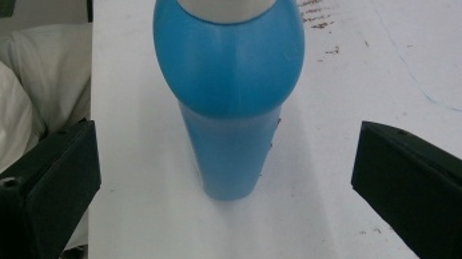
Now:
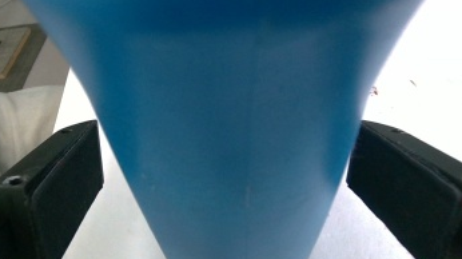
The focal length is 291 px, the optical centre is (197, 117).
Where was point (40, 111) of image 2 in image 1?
[58, 49]
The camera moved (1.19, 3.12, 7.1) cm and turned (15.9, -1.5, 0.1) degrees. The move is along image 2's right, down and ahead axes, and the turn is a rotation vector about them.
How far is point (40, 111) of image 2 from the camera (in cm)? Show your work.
Match in image 1: (58, 49)
Lens distortion: small
Corrected for the turn = (58, 49) rotated by (-15.9, 1.5, -0.1) degrees = (71, 132)
Shift in x = 71 - 40 = 31 px
Pixels from centre = 71 - 197 = -126 px
Depth = (focal length × move right - pixels from centre × move ahead) / shift = (291 × 1.19 - (-126) × 7.1) / 31 = (346.29 - (-894.6)) / 31 = 1240.89 / 31 = 40.0 cm
